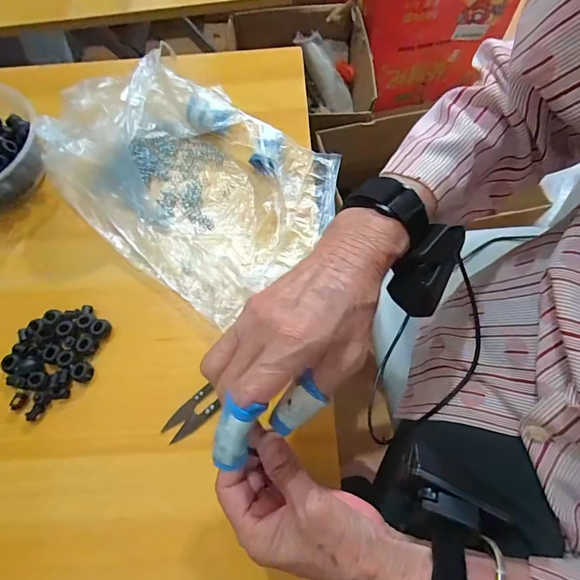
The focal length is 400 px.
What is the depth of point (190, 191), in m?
0.36
